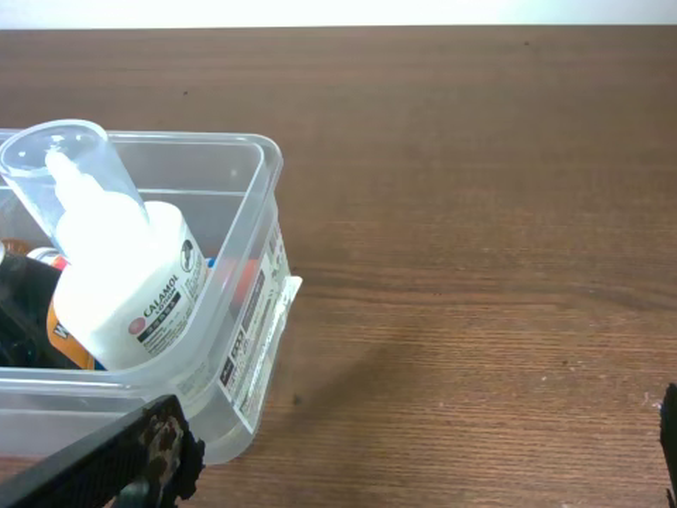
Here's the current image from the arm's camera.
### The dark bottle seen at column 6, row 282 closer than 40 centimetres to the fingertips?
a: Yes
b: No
a: Yes

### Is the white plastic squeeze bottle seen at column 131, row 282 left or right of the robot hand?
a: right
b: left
b: left

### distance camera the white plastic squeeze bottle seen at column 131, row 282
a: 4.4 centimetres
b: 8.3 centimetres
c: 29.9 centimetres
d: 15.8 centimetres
d: 15.8 centimetres

